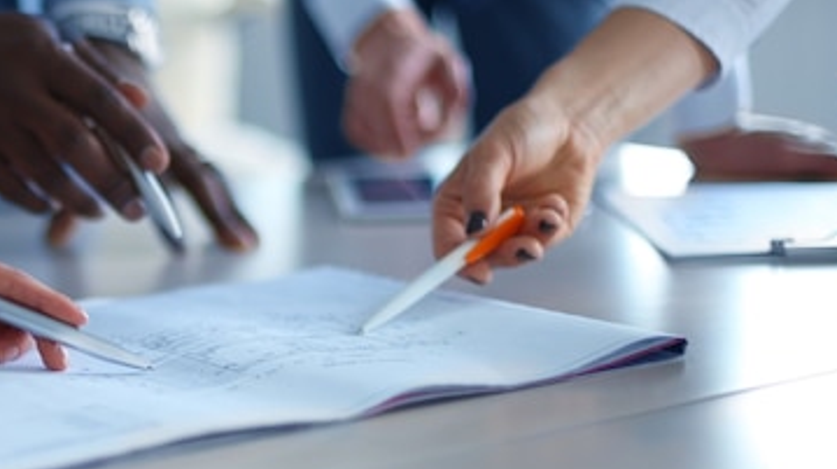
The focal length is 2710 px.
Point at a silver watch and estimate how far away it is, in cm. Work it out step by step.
Location: (117, 29)
Edges: (59, 15), (159, 40)
Span in the image = √((159 - 59)² + (40 - 15)²) = 103 px
Actual span ≈ 7.3 cm
Distance from the camera = focal length · actual span / span in the image = 2710 · 7.3 / 103 = 192.1 cm
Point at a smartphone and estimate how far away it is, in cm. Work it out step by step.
Location: (378, 190)
Edges: (325, 183), (434, 192)
Span in the image = √((434 - 325)² + (192 - 183)²) = 109 px
Actual span ≈ 7.9 cm
Distance from the camera = focal length · actual span / span in the image = 2710 · 7.9 / 109 = 196.4 cm
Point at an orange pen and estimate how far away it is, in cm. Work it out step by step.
Location: (448, 267)
Edges: (360, 332), (525, 213)
Span in the image = √((525 - 360)² + (332 - 213)²) = 203 px
Actual span ≈ 11.2 cm
Distance from the camera = focal length · actual span / span in the image = 2710 · 11.2 / 203 = 149.5 cm
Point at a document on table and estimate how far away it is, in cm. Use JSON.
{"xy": [190, 374], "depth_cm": 132.9}
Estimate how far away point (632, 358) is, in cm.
135.0
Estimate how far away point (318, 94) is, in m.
2.493
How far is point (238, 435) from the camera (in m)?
1.234
